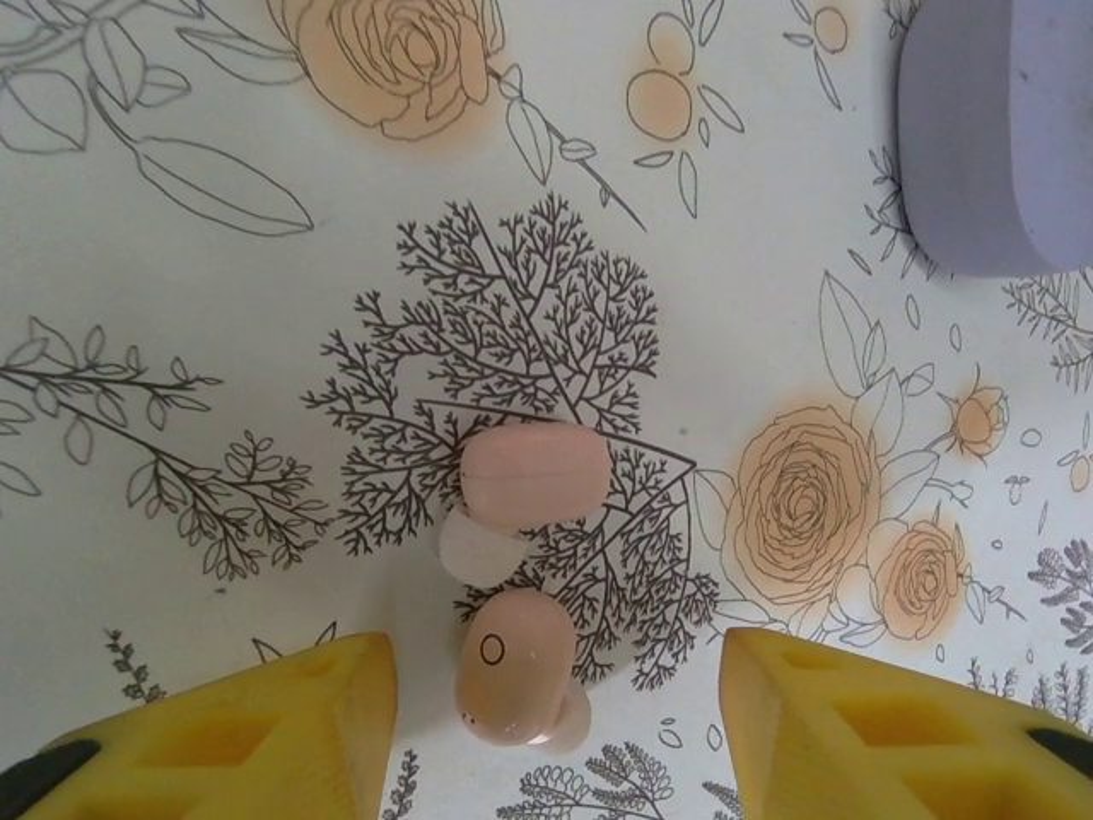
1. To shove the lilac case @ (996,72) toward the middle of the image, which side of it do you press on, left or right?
right
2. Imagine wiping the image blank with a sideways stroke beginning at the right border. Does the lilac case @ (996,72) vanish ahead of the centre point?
yes
